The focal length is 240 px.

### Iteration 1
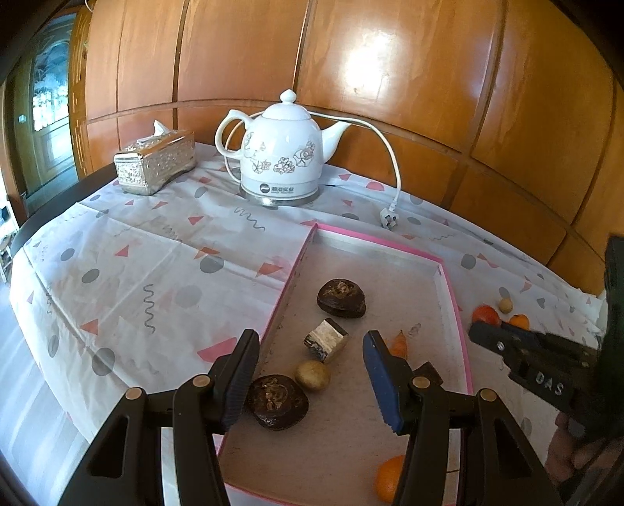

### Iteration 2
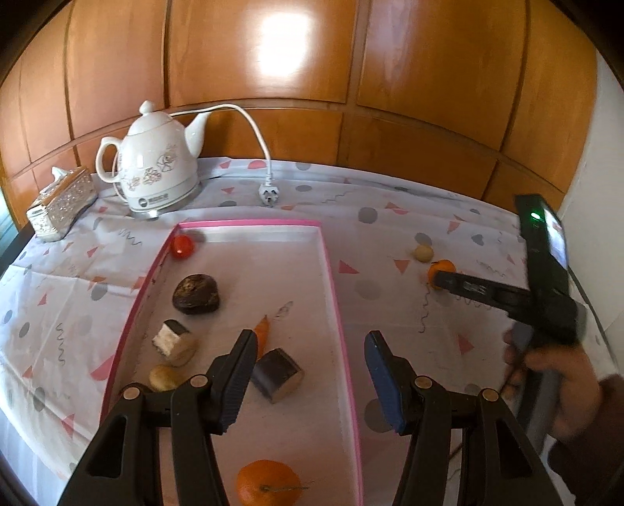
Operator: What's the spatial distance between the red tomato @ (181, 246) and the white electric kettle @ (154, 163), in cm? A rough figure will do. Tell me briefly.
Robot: Best guess: 16 cm.
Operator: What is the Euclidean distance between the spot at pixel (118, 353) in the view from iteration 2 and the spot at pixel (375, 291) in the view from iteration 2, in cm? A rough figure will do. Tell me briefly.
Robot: roughly 26 cm
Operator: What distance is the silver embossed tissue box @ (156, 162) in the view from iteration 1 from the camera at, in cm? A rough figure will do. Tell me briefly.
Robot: Looks like 36 cm.
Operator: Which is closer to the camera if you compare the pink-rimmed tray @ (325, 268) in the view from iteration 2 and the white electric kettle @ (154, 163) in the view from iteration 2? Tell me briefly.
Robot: The pink-rimmed tray, I think.
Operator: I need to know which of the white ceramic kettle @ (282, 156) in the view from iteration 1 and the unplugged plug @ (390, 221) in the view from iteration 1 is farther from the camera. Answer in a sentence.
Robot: The unplugged plug is more distant.
